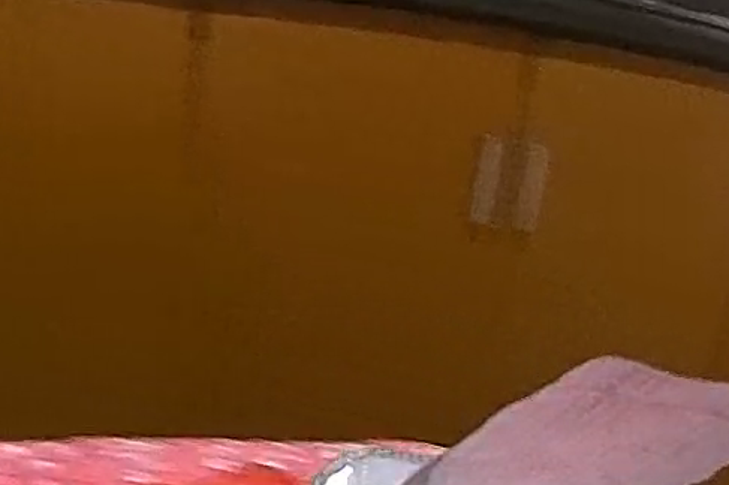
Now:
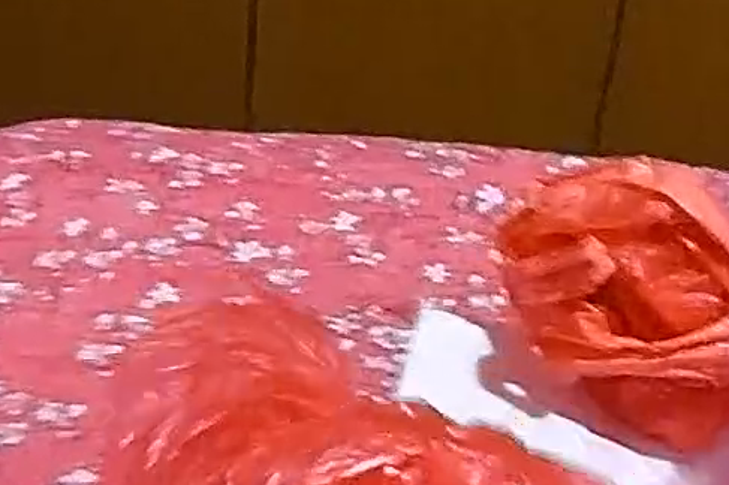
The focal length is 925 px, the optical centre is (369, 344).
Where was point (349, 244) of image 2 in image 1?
out of view
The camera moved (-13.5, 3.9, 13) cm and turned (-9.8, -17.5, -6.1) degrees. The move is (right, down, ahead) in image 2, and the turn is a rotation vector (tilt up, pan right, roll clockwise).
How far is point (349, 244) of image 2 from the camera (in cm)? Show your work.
Match in image 1: out of view, so can't triangulate
Estimated depth ≈ 32.8 cm
